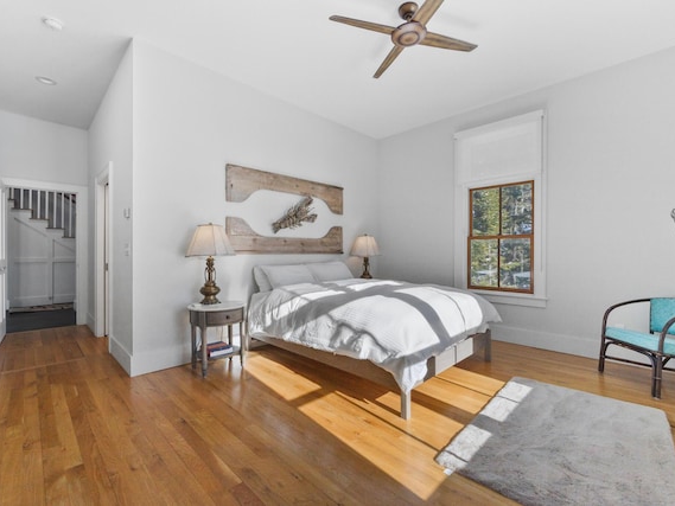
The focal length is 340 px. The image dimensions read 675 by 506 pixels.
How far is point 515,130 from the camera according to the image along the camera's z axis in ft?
13.5

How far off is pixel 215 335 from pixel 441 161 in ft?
12.3

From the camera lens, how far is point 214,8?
105 inches

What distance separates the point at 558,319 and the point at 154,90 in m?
4.83

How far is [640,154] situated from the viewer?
3.33 meters

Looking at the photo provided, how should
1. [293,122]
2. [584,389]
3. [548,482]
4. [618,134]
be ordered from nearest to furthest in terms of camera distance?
[548,482], [584,389], [618,134], [293,122]

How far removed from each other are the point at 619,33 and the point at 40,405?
5.54 m

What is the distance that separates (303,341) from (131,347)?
158cm

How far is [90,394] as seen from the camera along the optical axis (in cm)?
261

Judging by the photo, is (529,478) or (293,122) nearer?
(529,478)

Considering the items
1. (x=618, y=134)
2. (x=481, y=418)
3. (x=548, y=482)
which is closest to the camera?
(x=548, y=482)

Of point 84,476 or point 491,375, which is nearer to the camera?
point 84,476

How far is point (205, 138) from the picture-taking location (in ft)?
11.6

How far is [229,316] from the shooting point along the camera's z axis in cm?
310

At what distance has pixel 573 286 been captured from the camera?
12.3 ft

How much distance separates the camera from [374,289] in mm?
3219

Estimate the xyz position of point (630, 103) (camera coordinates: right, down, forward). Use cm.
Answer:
(294, -150, 339)

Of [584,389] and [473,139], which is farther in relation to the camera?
[473,139]

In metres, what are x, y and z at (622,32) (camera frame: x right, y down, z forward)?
(2.50, -1.94, 2.97)

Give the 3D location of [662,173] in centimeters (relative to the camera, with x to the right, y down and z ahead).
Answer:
(309, -76, 322)

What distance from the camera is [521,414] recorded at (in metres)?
2.30

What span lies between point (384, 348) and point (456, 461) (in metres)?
0.73

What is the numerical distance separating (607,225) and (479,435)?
283 cm
